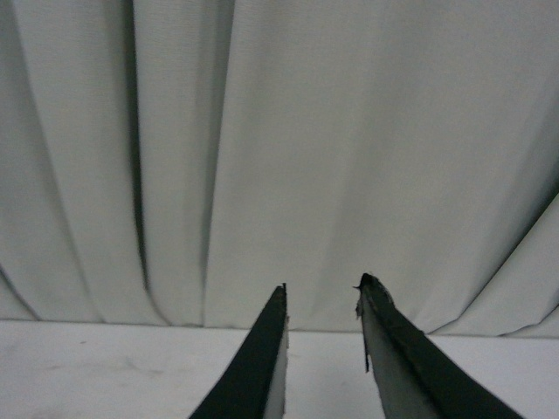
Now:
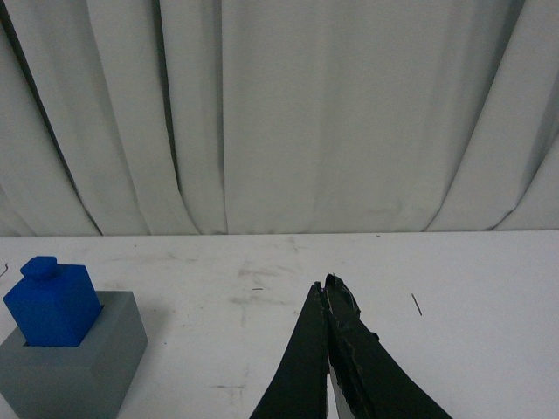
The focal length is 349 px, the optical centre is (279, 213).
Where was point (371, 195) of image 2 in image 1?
hidden
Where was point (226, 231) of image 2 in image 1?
[202, 324]
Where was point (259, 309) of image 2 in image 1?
out of view
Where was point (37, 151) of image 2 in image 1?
out of view
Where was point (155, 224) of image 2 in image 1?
[111, 315]
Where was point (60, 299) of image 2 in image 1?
out of view
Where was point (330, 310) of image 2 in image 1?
on the gripper
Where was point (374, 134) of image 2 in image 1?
[401, 246]
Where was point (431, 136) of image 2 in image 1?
[466, 252]
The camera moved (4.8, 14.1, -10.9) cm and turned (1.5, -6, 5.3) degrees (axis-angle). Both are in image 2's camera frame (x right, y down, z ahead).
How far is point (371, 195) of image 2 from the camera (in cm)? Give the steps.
In image 1: hidden, so can't triangulate
Depth by eye ≈ 53.6 cm
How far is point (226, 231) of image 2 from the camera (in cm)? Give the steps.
In image 1: (202, 324)
Lens distortion: small
With the camera's turn undone = (202, 324) rotated by (-1.5, 6, -5.3) degrees = (250, 337)
Disparity in y = 337 - 231 = 106 px
Pixels from centre = 337 - 213 = 124 px
Depth = (focal length · move down - pixels from centre · move ahead) / disparity = (349 · 14.1 - 124 · (-10.9)) / 106 = (4920.9 - (-1351.6)) / 106 = 6272.5 / 106 = 59.2 cm
